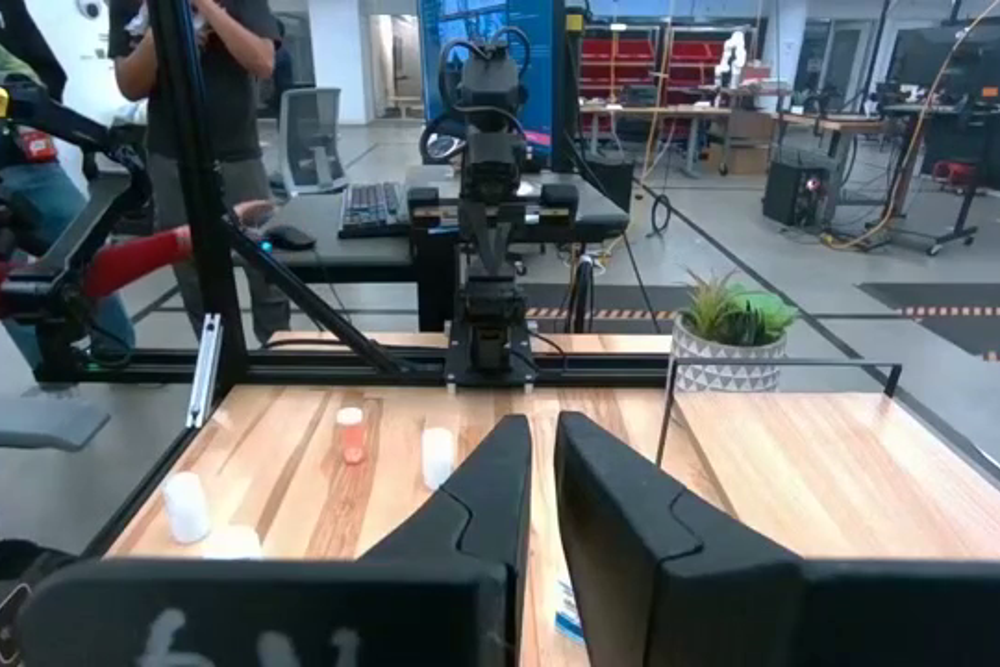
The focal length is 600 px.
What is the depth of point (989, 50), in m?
3.886
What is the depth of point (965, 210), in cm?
420.3
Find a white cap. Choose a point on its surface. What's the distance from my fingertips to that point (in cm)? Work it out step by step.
Where the fingertips would meet: at (546, 441), depth ≈ 10.9 cm
White cap: at (186, 501), depth ≈ 56.6 cm
Forward = object depth - fingertip depth = 56.6 - 10.9 = 45.7 cm
Right of the fingertips ≈ -29.6 cm
Down from the fingertips ≈ 13.6 cm
Distance = √(forward² + right² + down²) = √(45.7² + (-29.6)² + 13.6²) = 56.1 cm
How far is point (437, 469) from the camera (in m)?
0.663
